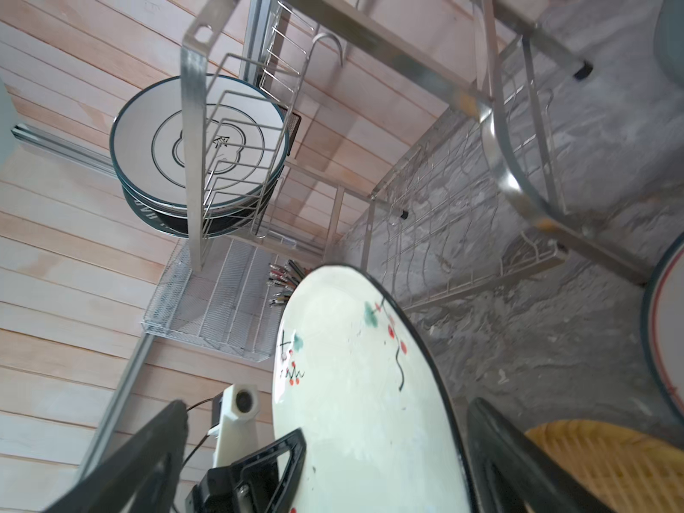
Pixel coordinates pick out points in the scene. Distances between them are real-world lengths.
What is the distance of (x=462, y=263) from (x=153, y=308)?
659mm

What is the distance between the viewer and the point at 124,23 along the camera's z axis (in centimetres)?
52.0

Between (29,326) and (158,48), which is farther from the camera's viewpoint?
(29,326)

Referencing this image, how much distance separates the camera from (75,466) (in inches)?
22.71

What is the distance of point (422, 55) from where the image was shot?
0.18 meters

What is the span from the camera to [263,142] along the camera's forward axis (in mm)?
360

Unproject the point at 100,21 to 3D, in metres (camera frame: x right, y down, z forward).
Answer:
(-0.471, -0.429, 0.525)

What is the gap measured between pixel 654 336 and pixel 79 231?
3.483ft

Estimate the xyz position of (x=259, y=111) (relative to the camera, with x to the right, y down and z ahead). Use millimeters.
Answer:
(-111, -180, 371)

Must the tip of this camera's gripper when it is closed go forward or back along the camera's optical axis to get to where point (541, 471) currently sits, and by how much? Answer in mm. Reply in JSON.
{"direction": "back", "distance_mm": 26}

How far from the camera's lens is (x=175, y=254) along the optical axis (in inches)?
27.13

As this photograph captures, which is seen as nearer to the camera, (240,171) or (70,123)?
(240,171)

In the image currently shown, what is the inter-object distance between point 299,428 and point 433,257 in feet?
1.05

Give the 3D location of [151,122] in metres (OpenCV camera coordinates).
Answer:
(-0.235, -0.155, 0.338)

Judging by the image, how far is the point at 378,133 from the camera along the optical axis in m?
0.63

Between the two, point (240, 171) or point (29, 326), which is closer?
point (240, 171)

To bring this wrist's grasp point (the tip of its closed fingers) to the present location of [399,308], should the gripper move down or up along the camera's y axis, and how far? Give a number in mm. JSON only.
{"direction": "up", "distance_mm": 26}

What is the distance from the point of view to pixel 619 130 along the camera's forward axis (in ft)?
0.90

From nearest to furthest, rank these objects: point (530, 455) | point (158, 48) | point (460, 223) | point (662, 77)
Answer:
point (530, 455) → point (662, 77) → point (460, 223) → point (158, 48)

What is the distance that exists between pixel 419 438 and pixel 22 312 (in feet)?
3.03

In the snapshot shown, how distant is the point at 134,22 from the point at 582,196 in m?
0.75

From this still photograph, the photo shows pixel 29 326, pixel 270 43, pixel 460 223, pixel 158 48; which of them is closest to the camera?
pixel 460 223

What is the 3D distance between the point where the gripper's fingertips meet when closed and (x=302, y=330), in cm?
13.8

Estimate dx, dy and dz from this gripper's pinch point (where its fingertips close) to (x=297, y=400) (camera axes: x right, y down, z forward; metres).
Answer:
(-0.031, 0.062, 0.143)

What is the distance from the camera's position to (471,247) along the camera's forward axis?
39.4 cm

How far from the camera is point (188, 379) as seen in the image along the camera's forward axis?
0.72 m

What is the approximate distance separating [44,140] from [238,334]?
0.75 meters
